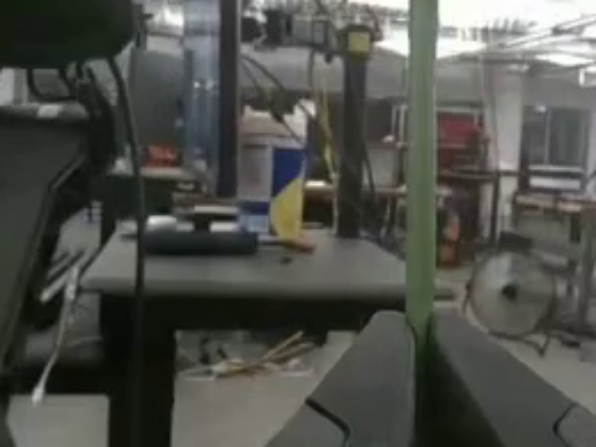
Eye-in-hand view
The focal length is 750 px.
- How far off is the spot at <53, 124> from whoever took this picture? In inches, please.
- ~20.5 in
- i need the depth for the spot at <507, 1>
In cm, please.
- ~453.2 cm
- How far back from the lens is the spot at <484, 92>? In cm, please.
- ~462.3 cm
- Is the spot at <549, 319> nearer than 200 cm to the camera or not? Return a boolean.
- False
